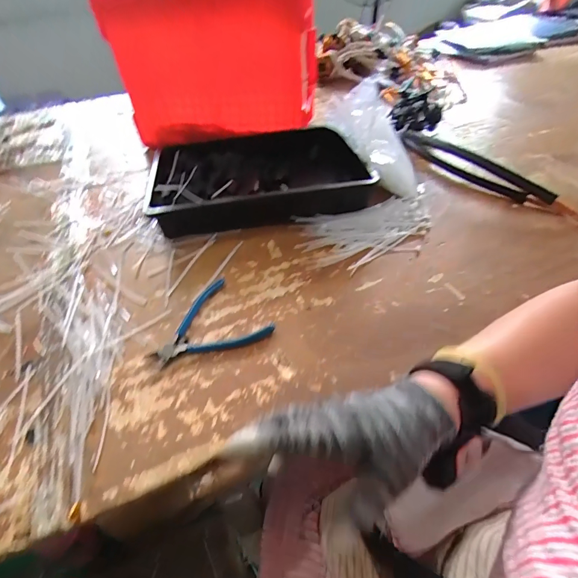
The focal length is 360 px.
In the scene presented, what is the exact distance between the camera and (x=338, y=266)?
1.719 ft

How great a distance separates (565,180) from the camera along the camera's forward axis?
655 millimetres

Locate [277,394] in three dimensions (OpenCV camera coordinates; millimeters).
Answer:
(-13, 113, 390)

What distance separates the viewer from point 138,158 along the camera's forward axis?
2.679ft

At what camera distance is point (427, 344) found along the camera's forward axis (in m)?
0.420

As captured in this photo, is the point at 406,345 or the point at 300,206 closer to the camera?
the point at 406,345

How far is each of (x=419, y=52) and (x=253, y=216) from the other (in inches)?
33.46

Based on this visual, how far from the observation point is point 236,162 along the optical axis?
674mm

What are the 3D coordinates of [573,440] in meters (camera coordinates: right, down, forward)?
(0.160, 0.085, 0.204)

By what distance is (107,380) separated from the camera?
41.1cm

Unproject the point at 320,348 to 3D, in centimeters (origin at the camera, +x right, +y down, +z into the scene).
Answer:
(3.7, 7.0, 42.5)

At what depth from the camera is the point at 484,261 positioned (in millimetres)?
513

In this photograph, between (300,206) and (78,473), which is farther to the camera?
(300,206)

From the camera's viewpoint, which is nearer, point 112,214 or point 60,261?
point 60,261

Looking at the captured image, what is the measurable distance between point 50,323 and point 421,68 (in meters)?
1.077

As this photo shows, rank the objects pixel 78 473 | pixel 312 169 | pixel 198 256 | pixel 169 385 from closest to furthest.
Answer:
pixel 78 473 → pixel 169 385 → pixel 198 256 → pixel 312 169

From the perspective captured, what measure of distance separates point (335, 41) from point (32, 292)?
1.010 m

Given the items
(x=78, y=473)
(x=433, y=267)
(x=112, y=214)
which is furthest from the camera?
(x=112, y=214)

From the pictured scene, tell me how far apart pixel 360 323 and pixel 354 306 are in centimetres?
2.9

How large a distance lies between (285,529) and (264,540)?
46 millimetres

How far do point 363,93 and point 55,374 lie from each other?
65.7cm

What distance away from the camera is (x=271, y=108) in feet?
2.541

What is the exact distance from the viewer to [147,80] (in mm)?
736
